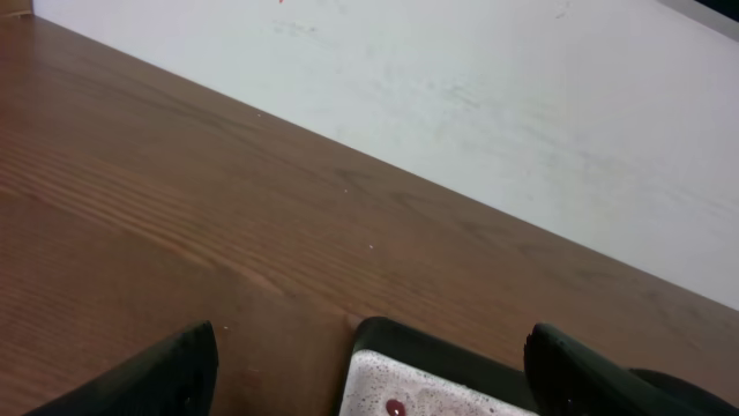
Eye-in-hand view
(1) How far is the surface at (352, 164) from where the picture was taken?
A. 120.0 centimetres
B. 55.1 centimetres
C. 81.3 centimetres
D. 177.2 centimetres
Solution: B. 55.1 centimetres
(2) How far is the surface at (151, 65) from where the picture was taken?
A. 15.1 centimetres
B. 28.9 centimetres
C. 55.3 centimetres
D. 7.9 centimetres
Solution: C. 55.3 centimetres
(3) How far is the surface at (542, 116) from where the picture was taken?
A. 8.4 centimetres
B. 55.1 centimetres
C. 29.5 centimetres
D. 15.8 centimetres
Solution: B. 55.1 centimetres
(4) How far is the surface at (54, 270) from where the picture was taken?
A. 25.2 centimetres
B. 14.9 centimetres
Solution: A. 25.2 centimetres
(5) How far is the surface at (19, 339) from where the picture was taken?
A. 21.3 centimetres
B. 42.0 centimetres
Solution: A. 21.3 centimetres
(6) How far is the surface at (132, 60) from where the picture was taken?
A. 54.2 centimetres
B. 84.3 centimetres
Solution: A. 54.2 centimetres
